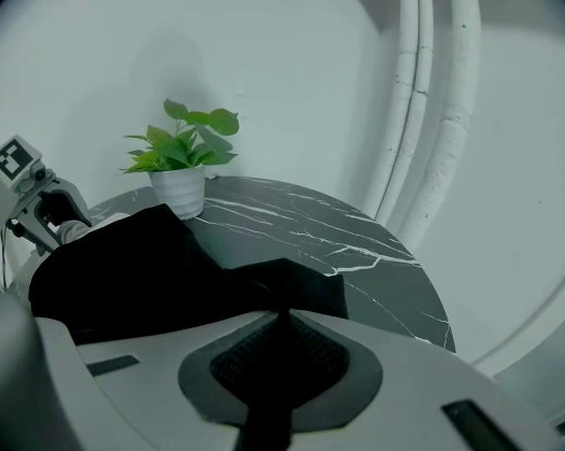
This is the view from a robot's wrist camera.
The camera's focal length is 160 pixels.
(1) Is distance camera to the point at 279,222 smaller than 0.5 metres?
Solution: Yes
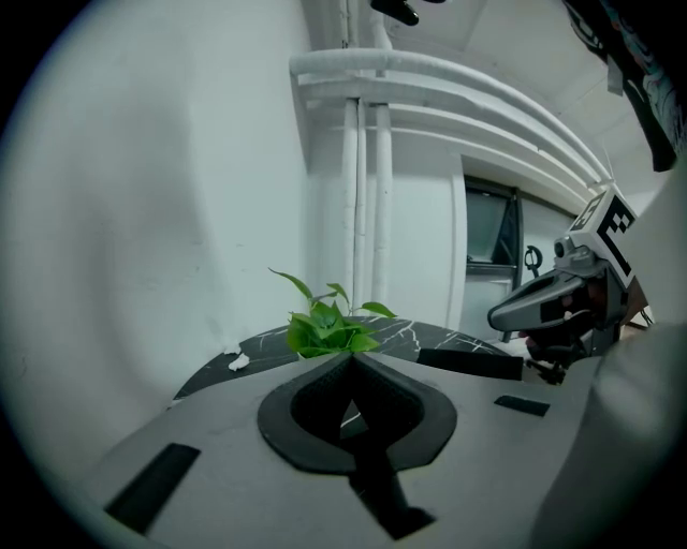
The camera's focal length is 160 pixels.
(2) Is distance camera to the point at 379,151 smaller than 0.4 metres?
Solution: No
